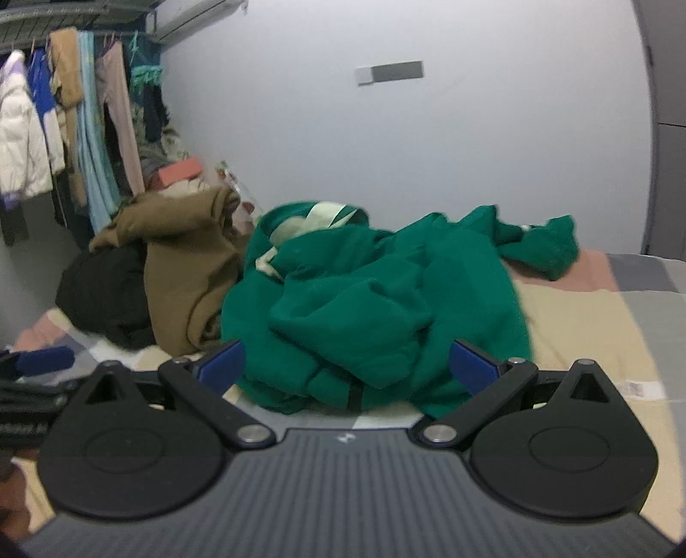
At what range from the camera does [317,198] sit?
1939 mm

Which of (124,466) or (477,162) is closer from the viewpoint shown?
(124,466)

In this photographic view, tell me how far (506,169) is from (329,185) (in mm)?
1016

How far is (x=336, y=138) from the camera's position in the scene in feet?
5.666

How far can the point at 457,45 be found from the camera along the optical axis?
1.268m

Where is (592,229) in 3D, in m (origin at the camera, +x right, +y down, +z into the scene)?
(1.354, -0.207, 1.381)

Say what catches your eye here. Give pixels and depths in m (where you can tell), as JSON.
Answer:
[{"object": "small wall plate", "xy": [389, 72], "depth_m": 1.459}, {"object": "black garment", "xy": [103, 296], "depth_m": 0.532}, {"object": "patchwork bedspread", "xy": [591, 326], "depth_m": 0.385}, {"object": "rail", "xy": [107, 28]}]

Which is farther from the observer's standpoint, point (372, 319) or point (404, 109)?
point (404, 109)

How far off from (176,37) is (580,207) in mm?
2997

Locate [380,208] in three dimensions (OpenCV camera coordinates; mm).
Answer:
(187, -335, 1816)

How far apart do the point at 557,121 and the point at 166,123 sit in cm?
237.5

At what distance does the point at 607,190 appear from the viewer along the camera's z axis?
4.131ft

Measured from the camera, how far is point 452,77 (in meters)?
1.358

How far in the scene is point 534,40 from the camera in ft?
3.590

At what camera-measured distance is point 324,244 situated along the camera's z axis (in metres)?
0.604

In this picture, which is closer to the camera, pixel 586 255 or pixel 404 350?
pixel 404 350

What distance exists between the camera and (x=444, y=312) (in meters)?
0.377

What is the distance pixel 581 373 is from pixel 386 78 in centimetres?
175.1
